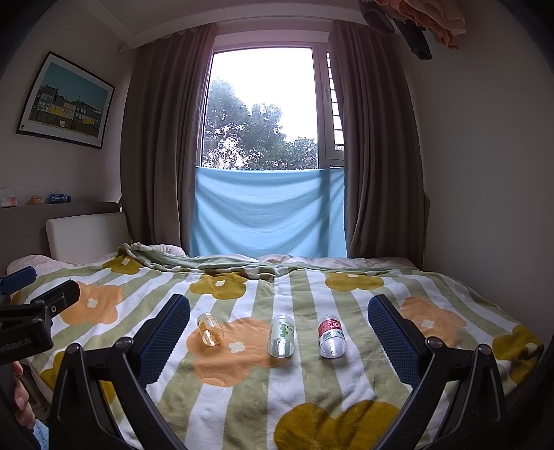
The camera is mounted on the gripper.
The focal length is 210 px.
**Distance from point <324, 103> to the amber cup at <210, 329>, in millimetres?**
It comes to 1560 millimetres.

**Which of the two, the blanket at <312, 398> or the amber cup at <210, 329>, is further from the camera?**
It's the amber cup.

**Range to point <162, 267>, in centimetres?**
Somewhere near 93.9 centimetres.

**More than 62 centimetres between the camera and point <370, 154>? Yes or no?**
yes

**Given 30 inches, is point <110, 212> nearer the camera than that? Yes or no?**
no

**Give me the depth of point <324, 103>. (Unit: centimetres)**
I'd say 132.4 centimetres.

